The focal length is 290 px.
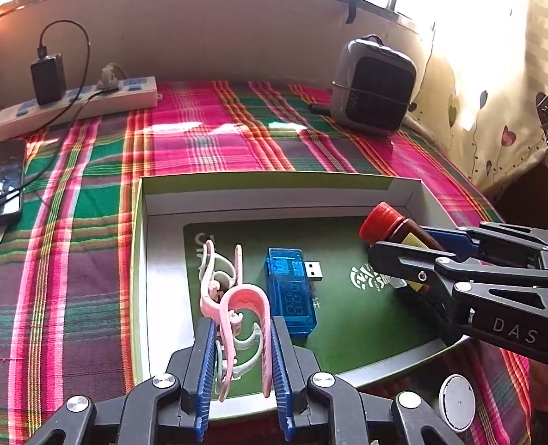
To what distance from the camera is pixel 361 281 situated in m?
0.189

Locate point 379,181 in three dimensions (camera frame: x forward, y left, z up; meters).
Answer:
(0.233, -0.091, 0.036)

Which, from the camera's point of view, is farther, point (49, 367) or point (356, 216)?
point (356, 216)

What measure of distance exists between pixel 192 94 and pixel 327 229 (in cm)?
30.4

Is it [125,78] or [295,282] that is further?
[125,78]

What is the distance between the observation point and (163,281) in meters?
0.157

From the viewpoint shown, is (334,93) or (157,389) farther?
(334,93)

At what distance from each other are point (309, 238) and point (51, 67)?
1.232 feet

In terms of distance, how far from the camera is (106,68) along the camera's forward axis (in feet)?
1.019

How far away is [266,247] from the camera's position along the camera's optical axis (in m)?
0.192

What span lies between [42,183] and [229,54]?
38.8 cm

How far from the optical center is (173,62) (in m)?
0.425

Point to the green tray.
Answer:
(143, 289)

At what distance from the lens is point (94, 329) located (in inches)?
4.93

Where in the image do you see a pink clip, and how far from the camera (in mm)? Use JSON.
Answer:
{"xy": [245, 292], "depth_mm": 115}

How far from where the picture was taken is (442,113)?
0.547 m

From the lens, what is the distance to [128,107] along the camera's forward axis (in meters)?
0.314

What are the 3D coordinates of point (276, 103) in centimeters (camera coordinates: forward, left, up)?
(40.9, -0.8, 18.1)

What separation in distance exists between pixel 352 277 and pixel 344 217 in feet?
0.195
